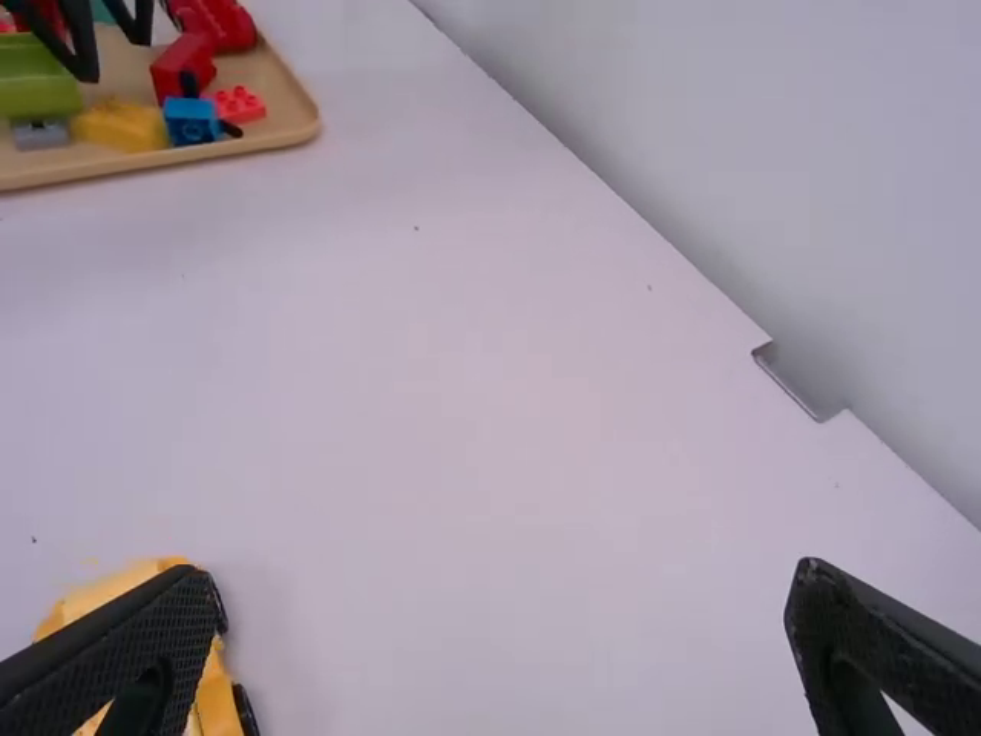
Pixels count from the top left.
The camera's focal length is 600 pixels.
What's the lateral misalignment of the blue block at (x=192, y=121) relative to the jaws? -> 8.4 inches to the left, approximately.
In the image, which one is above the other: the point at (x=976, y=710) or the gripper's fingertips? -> In the image, the gripper's fingertips are above the point at (x=976, y=710).
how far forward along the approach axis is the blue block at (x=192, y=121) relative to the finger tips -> 15.1 inches more.
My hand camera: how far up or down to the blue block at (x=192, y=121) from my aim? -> Go 2.0 inches up.
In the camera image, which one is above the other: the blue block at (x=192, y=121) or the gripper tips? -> The blue block at (x=192, y=121) appears above the gripper tips in the camera image.
